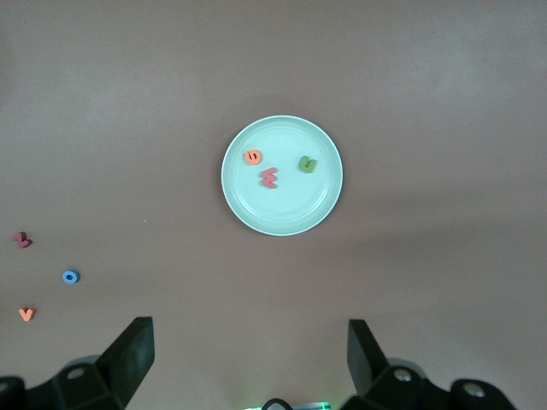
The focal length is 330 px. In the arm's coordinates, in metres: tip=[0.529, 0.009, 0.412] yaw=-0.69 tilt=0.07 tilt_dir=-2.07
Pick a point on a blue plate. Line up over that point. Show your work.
Blue plate: at (282, 201)
Where the gripper would land: (263, 196)
Error right in the picture ≈ 0.032 m
Error up in the picture ≈ -0.010 m
Picture right, in the arm's axes = (cos(yaw), sin(yaw)) = (cos(-0.69), sin(-0.69)) = (0.771, -0.637)
Picture up, in the arm's axes = (-sin(yaw), cos(yaw)) = (0.637, 0.771)
Move = error right · picture right + error up · picture up = 0.032 · (0.771, -0.637) + (-0.010) · (0.637, 0.771) = (0.018, -0.028) m
Goal = tip + move = (0.529, 0.009) + (0.018, -0.028) = (0.547, -0.019) m
Distance to move = √(0.018² + (-0.028)²) = 0.033 m
Lined up already (within 0.02 m)? 0.033 ≥ 0.02, so no
